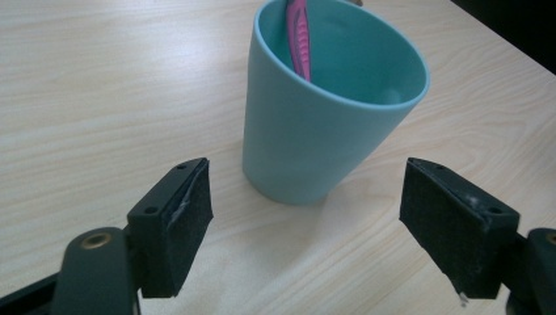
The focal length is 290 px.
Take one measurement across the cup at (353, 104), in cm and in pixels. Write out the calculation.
True span: about 7.4 cm
Endpoints: (247, 98), (412, 108)
Apparent span = sqrt((412 - 247)^2 + (108 - 98)^2) = 165 px
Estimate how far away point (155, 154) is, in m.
0.187
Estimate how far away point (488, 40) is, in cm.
45.6
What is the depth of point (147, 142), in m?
0.190
